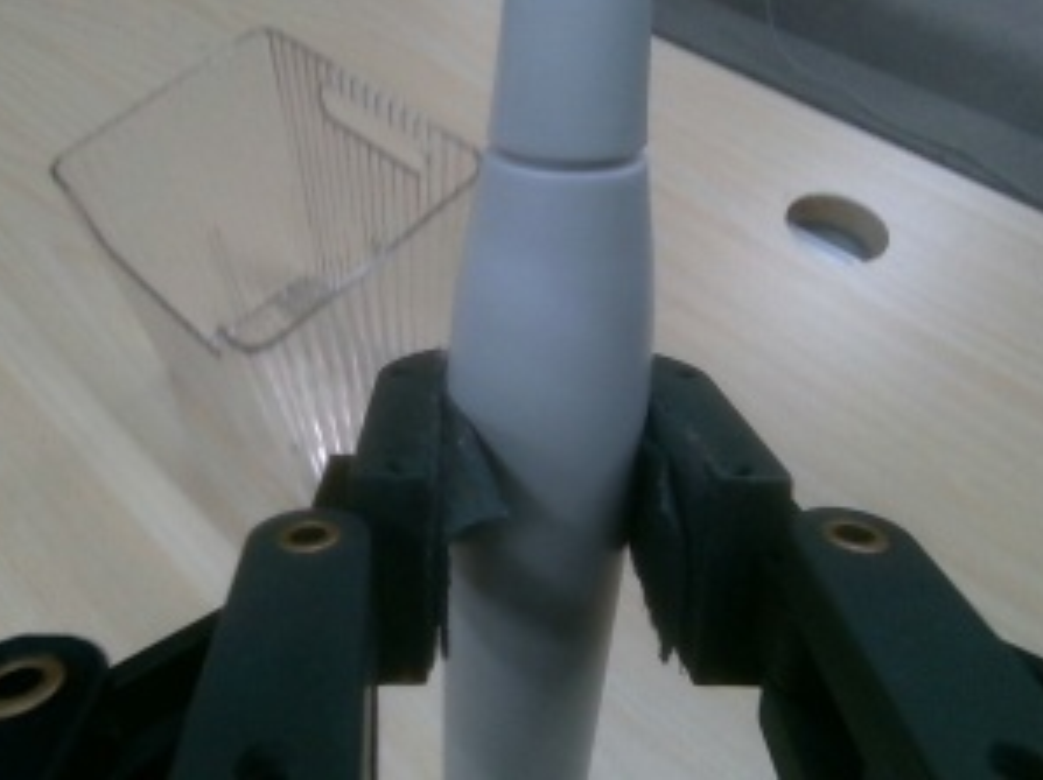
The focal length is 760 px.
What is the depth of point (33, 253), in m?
0.36
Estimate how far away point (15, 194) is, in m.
0.39
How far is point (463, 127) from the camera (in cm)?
42.5
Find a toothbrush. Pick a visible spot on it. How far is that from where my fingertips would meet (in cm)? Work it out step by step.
Where the fingertips would meet: at (523, 418), depth ≈ 11.2 cm
Toothbrush: at (551, 330), depth ≈ 8.3 cm
Forward = object depth - fingertip depth = 8.3 - 11.2 = -2.9 cm
Right of the fingertips ≈ 0.1 cm
Down from the fingertips ≈ -1.2 cm
Distance = √(forward² + right² + down²) = √((-2.9)² + 0.1² + (-1.2)²) = 3.1 cm
